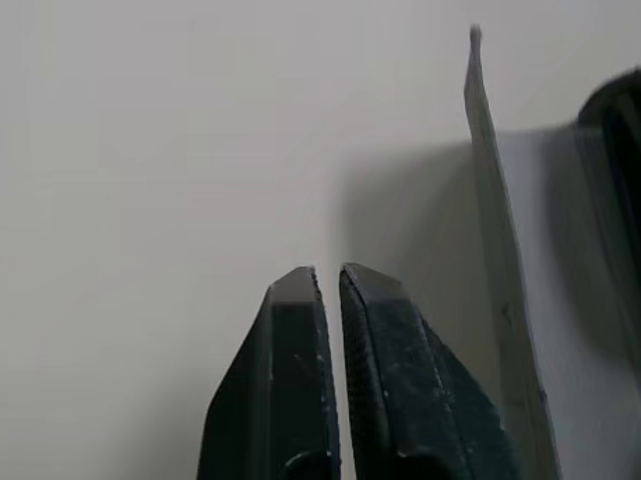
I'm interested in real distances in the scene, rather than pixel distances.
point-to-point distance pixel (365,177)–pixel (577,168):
2.3 inches
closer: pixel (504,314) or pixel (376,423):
pixel (376,423)
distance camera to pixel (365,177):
6.6 inches
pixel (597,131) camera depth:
6.0 inches
